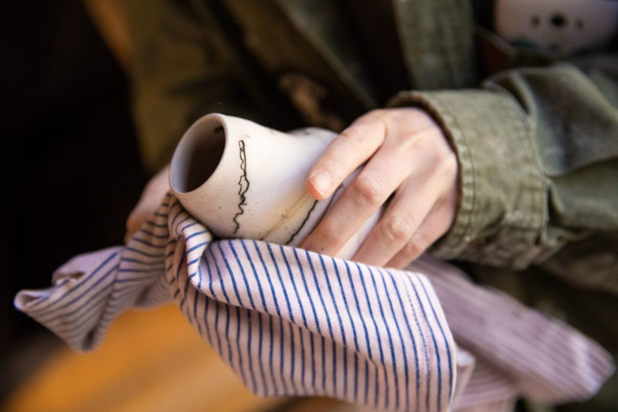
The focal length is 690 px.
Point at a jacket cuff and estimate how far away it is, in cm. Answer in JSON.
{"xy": [489, 177], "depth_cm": 42.1}
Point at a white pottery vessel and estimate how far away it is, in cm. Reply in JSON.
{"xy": [253, 180], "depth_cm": 35.8}
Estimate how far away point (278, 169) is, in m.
0.366
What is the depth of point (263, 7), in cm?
52.6
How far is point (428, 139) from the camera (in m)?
0.417
